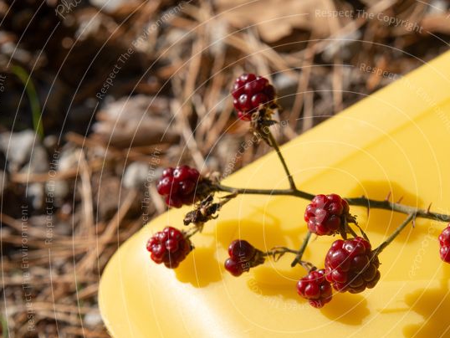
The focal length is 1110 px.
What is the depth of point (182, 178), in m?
0.321
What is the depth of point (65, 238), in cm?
44.2
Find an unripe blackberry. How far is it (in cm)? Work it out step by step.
Location: (352, 265)
Opposite edges: (334, 241), (367, 287)
Size in pixels = sqrt((367 - 334)^2 + (287 - 241)^2) = 57 px
True size ≈ 1.5 cm
Depth = focal length * true size / size in pixels = 1110 * 1.5 / 57 = 29.2 cm
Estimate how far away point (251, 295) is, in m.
0.329
